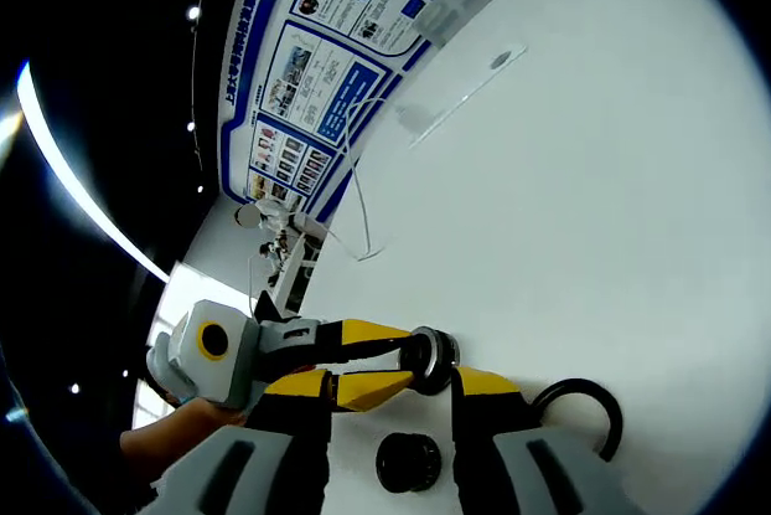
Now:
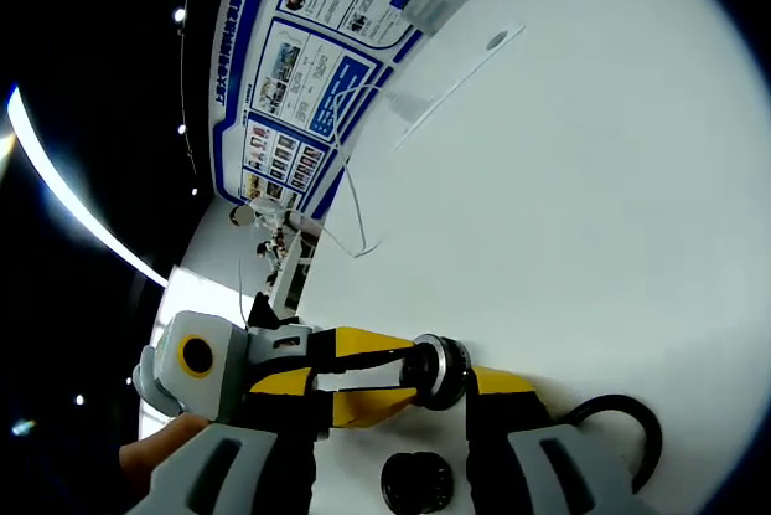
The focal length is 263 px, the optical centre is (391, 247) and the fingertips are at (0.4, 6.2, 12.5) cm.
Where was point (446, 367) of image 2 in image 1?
[437, 355]
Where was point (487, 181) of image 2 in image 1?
[485, 193]
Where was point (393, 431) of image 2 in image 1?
[389, 413]
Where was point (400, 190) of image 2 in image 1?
[407, 198]
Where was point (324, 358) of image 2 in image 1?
[330, 348]
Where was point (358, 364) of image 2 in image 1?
[361, 353]
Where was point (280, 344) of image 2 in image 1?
[290, 335]
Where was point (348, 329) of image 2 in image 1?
[354, 321]
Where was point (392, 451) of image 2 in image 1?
[388, 431]
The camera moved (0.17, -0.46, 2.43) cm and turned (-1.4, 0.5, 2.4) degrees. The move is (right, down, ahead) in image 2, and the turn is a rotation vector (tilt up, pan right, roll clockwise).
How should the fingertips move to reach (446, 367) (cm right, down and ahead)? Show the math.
In image 1: (437, 355)
Lens distortion: too large to triangulate
Estimated depth ≈ 11.8 cm
Right of the camera ≈ 2.7 cm
Down from the camera ≈ 5.9 cm
Offset = (right, down, depth) − fingertips = (2.7, 5.9, 11.8) − (0.4, 6.2, 12.5) = (2.3, -0.3, -0.7) cm
Between the fingers? maybe
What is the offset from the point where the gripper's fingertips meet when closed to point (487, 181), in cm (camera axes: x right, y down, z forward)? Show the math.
In image 1: (485, 193)
Lens distortion: small
Without the rotation = (485, 193) rotated by (1.4, -0.5, -2.4) degrees = (480, 183)
Parallax in x = 480 − 487 = -7 px, too small to triangulate
Estimated depth ≈ 17.7 cm
Right of the camera ≈ 6.9 cm
Down from the camera ≈ -4.7 cm
Offset = (right, down, depth) − fingertips = (6.9, -4.7, 17.7) − (0.4, 6.2, 12.5) = (6.5, -10.9, 5.2) cm
Between the fingers? no
